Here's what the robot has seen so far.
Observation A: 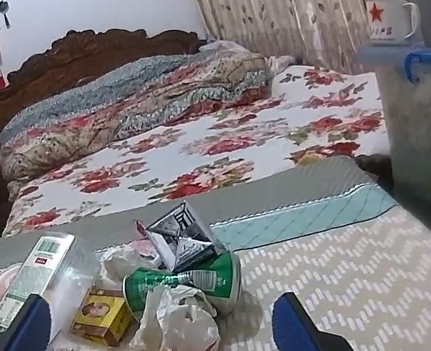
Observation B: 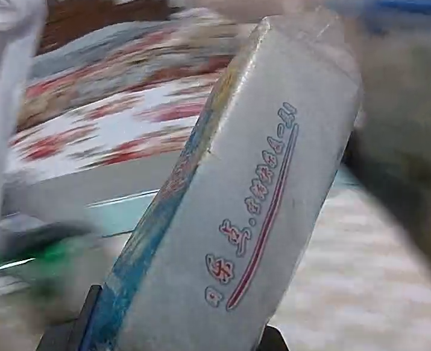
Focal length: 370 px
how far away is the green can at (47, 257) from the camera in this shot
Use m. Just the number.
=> 0.21
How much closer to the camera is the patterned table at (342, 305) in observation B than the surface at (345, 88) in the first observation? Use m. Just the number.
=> 1.16
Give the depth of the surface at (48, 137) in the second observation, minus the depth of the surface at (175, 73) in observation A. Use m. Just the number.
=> -0.99
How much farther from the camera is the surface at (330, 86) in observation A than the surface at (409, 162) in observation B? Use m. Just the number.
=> 0.97
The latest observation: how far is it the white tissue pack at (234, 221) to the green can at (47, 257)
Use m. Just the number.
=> 0.17
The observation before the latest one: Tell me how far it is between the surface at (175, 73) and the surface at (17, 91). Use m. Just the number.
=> 1.05
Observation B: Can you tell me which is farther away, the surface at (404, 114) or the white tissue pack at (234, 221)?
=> surface at (404, 114)
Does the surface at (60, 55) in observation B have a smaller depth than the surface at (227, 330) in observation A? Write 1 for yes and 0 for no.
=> 0
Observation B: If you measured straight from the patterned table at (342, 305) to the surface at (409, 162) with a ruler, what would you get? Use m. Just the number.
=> 0.38
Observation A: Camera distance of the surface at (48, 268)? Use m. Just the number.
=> 0.30
